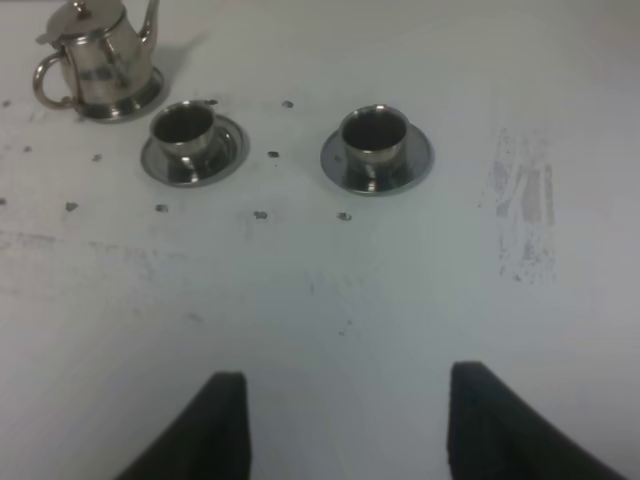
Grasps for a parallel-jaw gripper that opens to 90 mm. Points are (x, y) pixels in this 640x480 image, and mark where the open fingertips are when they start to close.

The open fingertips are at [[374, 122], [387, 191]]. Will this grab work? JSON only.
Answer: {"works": true}

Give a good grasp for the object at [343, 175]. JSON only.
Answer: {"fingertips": [[324, 165], [427, 158]]}

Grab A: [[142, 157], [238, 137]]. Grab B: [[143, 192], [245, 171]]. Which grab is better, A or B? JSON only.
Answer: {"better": "A", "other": "slips"}

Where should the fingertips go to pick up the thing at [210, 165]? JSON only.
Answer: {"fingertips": [[138, 157], [234, 144]]}

